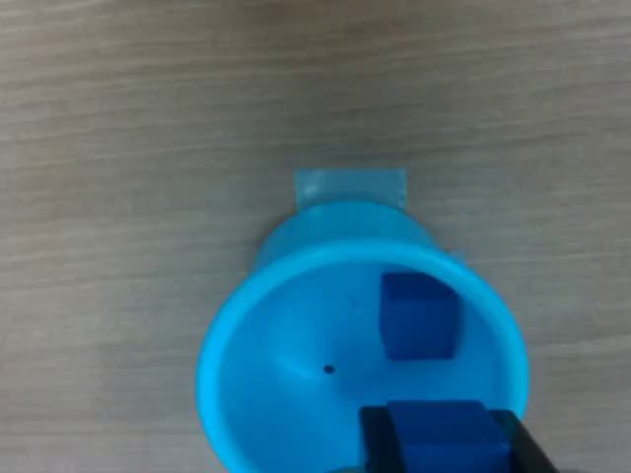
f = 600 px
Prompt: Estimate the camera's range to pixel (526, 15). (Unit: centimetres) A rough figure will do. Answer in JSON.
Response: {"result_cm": 22}

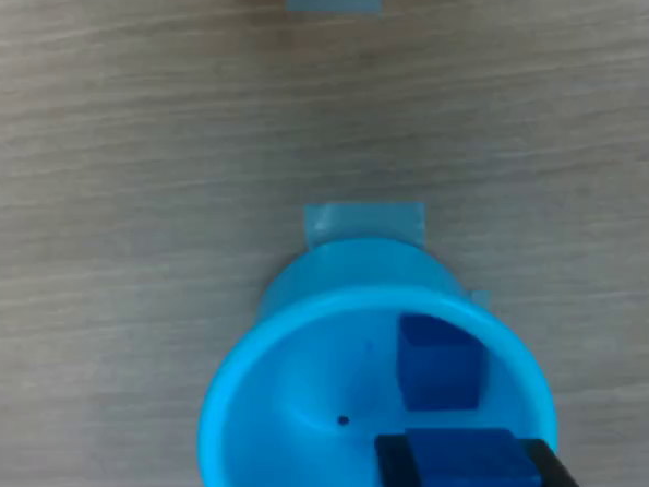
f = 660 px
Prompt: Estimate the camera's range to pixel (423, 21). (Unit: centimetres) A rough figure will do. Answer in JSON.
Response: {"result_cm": 22}

